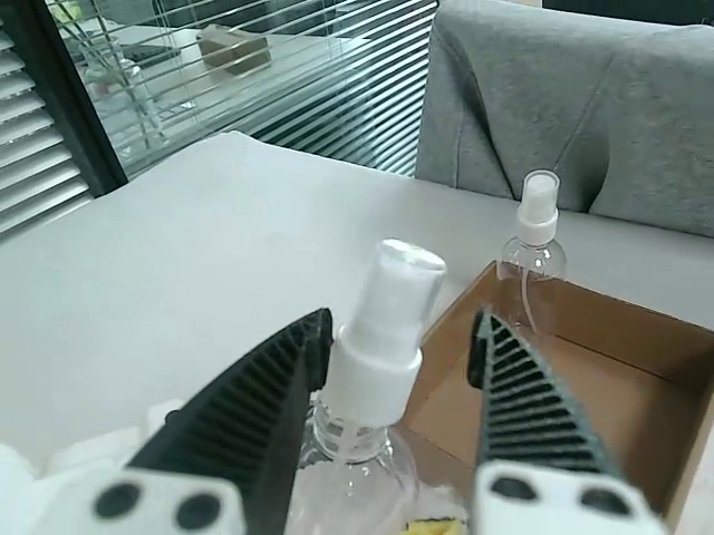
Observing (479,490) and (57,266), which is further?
(57,266)

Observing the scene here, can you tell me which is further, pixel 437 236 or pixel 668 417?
pixel 437 236

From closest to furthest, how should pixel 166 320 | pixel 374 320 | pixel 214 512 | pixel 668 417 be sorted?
pixel 214 512
pixel 374 320
pixel 668 417
pixel 166 320

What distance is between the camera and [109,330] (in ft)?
1.722

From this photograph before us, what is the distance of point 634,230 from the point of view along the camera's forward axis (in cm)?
57.5

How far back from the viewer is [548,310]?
39.2cm

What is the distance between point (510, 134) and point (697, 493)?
1.260ft

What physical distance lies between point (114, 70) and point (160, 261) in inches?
14.06

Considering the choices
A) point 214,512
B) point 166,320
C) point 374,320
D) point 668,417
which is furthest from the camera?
point 166,320

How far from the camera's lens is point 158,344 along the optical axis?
0.501 metres

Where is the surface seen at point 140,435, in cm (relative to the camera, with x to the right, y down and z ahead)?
(-18.4, 13.6, 41.1)

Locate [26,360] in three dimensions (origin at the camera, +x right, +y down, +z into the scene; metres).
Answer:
(-0.335, 0.091, 0.496)

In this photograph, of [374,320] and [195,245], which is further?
[195,245]

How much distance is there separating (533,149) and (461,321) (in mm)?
246

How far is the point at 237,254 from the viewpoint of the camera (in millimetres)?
619

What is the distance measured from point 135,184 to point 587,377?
2.304 ft

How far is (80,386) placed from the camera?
46.6cm

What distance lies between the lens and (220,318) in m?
0.524

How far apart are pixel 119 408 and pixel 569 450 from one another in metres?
0.445

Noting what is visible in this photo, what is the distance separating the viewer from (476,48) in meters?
0.515

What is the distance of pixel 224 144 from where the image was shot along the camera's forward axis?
0.905 m

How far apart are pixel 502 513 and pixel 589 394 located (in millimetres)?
377

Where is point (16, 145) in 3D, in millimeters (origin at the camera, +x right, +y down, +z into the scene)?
(-472, -165, 677)
